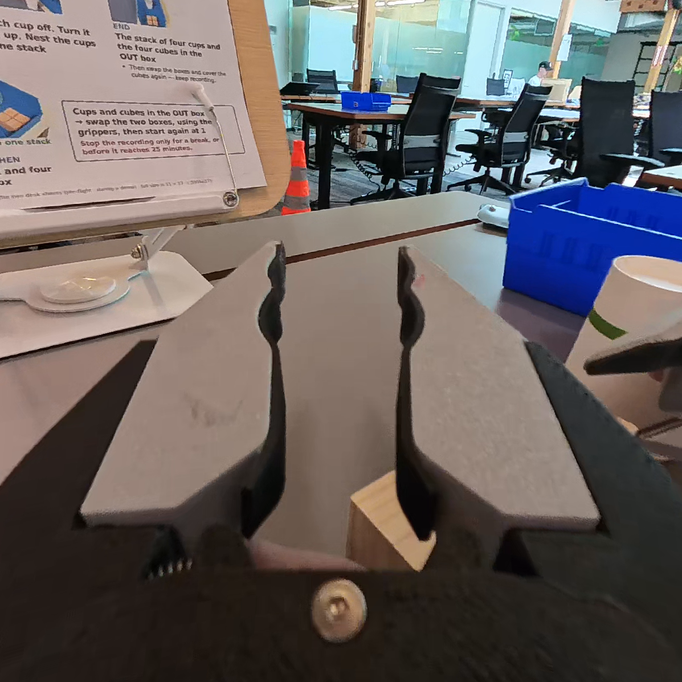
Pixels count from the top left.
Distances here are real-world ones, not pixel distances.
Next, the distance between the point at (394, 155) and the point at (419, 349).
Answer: My estimate is 3.228 metres.
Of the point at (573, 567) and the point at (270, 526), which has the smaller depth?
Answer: The point at (573, 567) is nearer.
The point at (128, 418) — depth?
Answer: It's 0.079 metres away.
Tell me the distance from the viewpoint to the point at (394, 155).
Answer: The camera is 3.027 metres from the point at (394, 155).
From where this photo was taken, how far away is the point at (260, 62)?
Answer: The depth is 0.371 metres.
